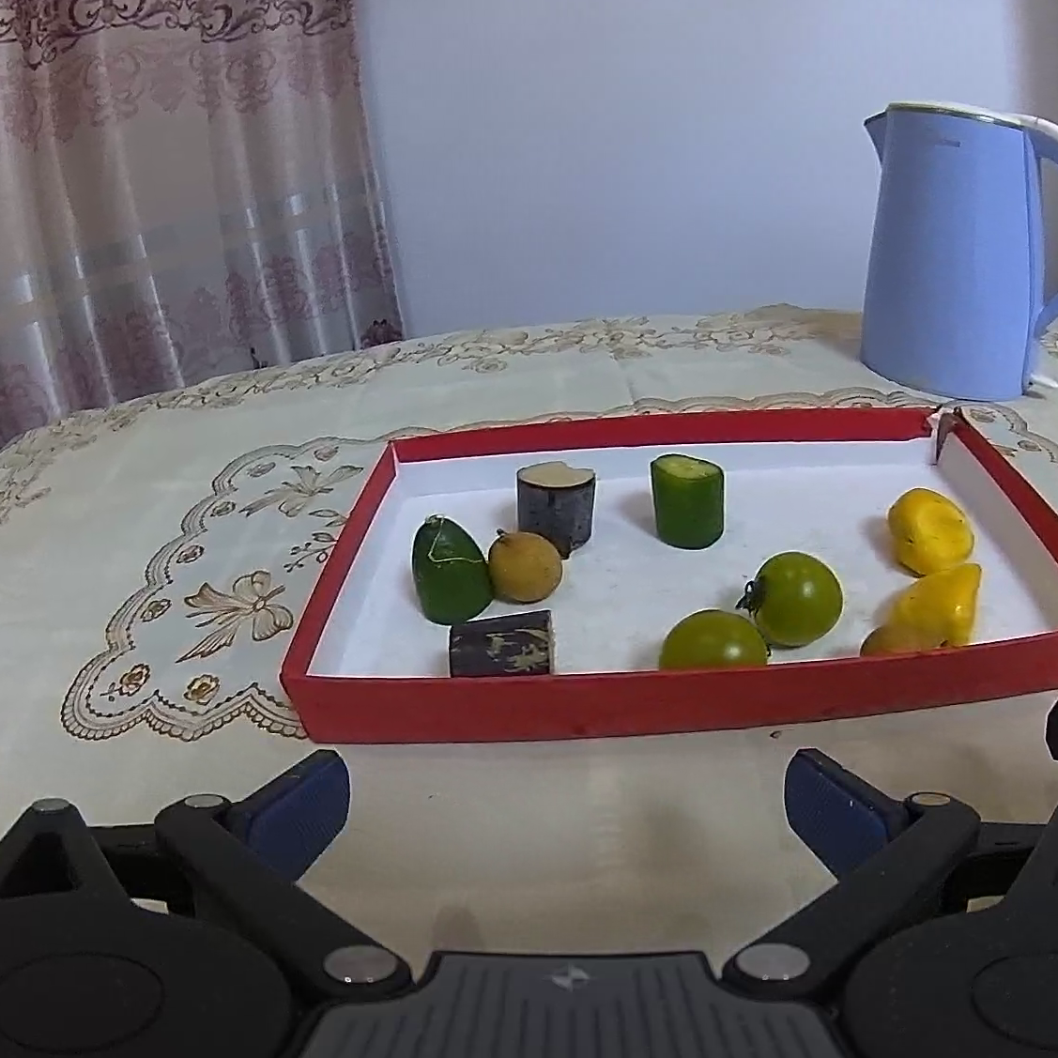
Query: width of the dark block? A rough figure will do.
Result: 21mm
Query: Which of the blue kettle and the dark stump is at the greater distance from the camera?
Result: The blue kettle
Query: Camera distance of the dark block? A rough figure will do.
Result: 225mm
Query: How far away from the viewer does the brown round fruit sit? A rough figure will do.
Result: 282mm
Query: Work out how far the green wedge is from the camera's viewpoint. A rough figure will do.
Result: 277mm
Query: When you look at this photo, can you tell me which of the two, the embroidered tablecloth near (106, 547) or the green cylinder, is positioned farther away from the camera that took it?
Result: The embroidered tablecloth
